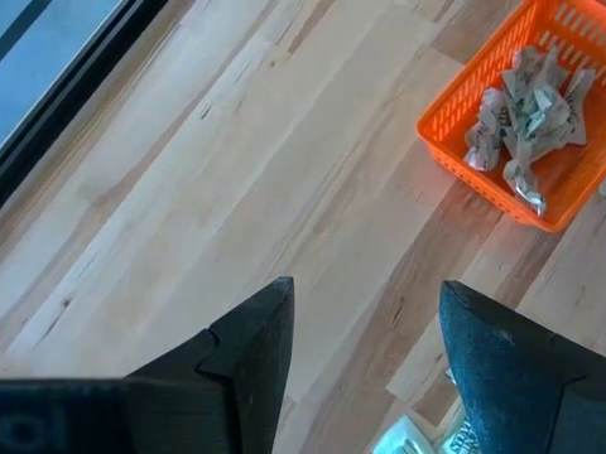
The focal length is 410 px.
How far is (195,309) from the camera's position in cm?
33.4

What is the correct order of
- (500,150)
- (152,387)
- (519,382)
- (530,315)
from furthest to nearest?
(500,150), (530,315), (519,382), (152,387)

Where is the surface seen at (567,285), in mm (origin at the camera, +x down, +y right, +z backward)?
(43, 192, -280)

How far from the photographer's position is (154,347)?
0.335 metres

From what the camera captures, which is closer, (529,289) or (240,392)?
(240,392)

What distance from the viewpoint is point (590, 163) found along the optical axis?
10.85 inches

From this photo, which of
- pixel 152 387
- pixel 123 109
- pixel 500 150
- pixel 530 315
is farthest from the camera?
pixel 123 109

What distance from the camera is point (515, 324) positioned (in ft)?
0.248

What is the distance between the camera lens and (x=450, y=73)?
0.332m

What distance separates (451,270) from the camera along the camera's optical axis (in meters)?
0.299

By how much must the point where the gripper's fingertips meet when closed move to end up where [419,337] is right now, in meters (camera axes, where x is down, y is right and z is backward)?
(0.061, 0.067, -0.186)

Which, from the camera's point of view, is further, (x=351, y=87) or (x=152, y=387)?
(x=351, y=87)

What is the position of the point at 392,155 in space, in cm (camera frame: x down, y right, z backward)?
(-5.8, 7.2, -32.7)

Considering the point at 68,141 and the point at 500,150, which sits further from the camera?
the point at 68,141

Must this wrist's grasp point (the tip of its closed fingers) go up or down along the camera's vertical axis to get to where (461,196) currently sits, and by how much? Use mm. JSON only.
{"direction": "up", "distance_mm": 44}

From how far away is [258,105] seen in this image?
36.1cm

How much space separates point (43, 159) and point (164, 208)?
0.437 ft

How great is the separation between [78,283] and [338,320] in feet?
0.734

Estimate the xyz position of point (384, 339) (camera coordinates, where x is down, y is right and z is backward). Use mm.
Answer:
(84, 61, -299)

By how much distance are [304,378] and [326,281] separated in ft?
0.243

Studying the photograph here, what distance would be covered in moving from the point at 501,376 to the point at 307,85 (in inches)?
12.62

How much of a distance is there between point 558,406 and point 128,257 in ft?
1.148

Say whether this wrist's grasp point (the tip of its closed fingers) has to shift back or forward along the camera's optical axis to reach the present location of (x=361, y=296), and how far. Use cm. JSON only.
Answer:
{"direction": "forward", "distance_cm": 20.1}

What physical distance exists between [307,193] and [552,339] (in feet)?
0.899

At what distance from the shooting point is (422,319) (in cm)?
29.6

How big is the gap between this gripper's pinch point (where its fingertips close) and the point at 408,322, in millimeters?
205

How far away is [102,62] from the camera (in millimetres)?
389
